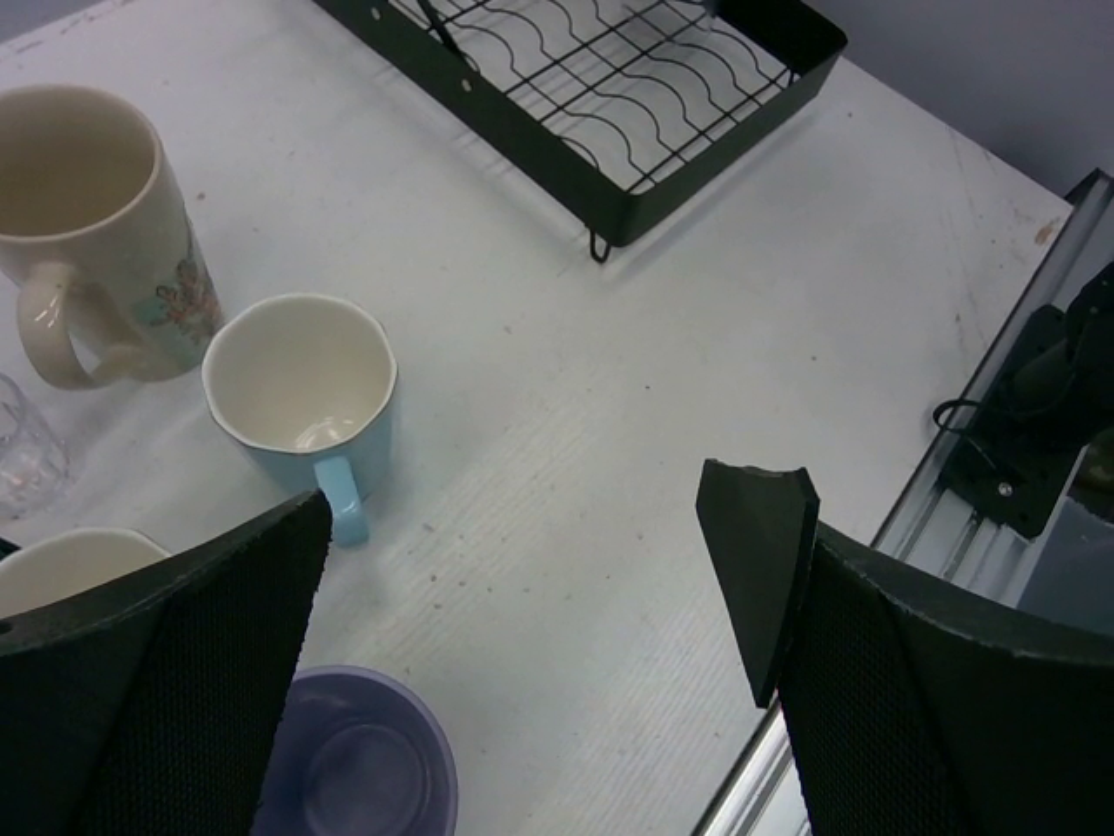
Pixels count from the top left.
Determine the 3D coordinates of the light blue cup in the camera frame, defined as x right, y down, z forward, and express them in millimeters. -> (-137, -25, 347)
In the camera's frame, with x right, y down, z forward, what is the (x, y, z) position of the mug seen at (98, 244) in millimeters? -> (-204, -78, 292)
